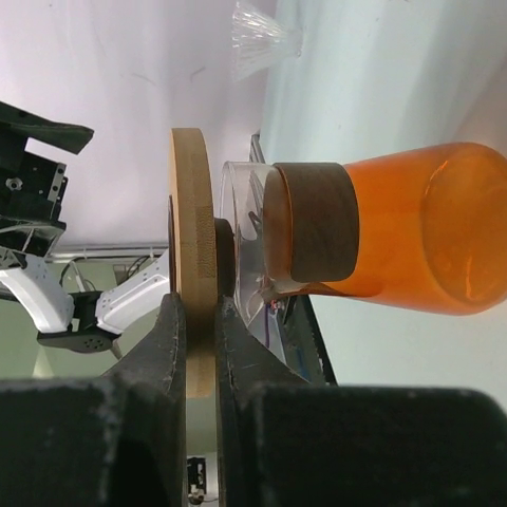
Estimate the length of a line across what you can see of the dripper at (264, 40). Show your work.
Physical size ≈ 8.9 cm
Edge pixels: (231, 40), (302, 40)
Apparent size = 302 − 231 = 71 px
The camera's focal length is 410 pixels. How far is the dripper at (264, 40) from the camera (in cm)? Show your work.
Depth = focal length × physical size / apparent size = 410 × 8.9 / 71 = 51.4 cm
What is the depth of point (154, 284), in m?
0.65
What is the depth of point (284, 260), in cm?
17.9
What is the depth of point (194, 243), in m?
0.13
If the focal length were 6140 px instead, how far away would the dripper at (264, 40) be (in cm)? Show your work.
Depth = focal length × physical size / apparent size = 6140 × 8.9 / 71 = 769.7 cm
